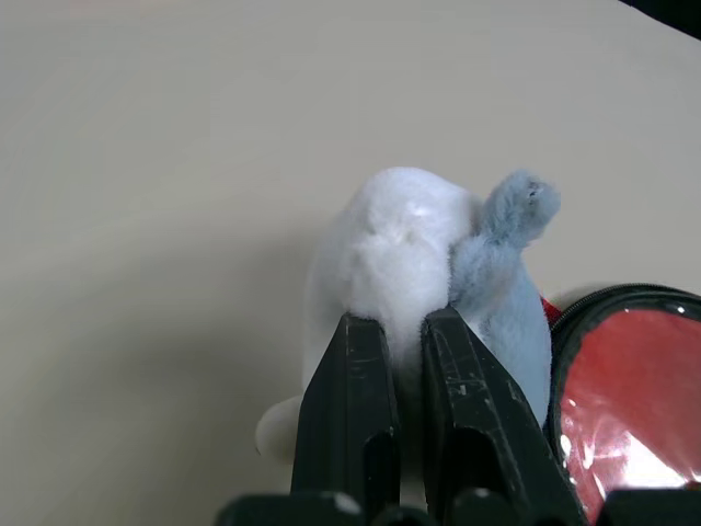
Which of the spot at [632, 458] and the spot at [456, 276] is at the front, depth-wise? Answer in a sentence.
Looking at the spot at [632, 458] and the spot at [456, 276], what sits nearer the lens is the spot at [456, 276].

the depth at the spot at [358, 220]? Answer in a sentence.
The camera sees the spot at [358, 220] at a depth of 0.101 m.

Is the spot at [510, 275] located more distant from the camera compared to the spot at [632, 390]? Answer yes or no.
no

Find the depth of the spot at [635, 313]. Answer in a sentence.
The distance from the camera to the spot at [635, 313] comes out to 0.203 m.

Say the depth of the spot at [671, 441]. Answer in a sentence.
The distance between the lens and the spot at [671, 441] is 0.173 m.

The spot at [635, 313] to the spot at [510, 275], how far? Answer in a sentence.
From the spot at [635, 313] to the spot at [510, 275] it is 0.148 m.

